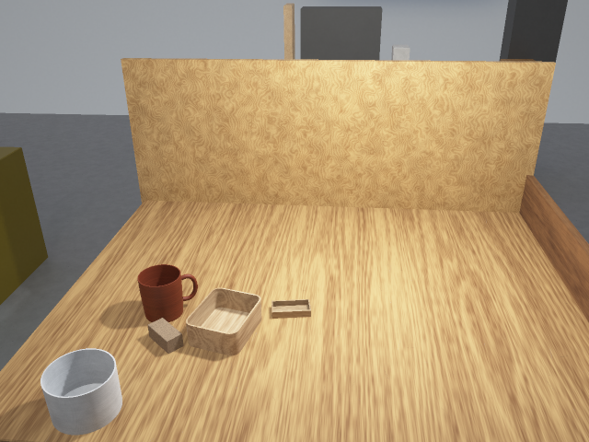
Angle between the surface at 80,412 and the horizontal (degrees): 89
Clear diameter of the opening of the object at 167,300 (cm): 8.8
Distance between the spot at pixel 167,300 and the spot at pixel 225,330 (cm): 13.7
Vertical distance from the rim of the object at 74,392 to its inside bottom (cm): 8.0
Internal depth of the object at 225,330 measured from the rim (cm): 5.0
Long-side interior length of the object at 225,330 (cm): 13.7
